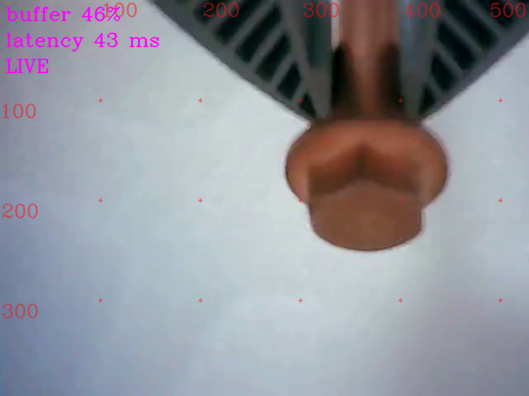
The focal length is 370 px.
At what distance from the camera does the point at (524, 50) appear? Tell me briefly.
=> The point at (524, 50) sits about 14.7cm away.
